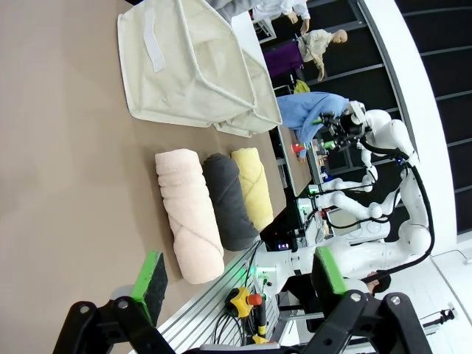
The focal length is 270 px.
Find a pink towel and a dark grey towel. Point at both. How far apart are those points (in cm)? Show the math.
Pink towel: at (184, 191), depth ≈ 40.3 cm
Dark grey towel: at (238, 232), depth ≈ 53.9 cm
Gap in the image plane ≈ 12.2 cm
Depth gap = 53.9 - 40.3 = 13.6 cm
Total distance = √(gap in the image plane² + depth gap²) = √(12.2² + 13.6²) = 18.3 cm
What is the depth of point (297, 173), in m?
2.21
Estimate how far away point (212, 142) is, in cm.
65.0
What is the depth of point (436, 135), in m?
3.26
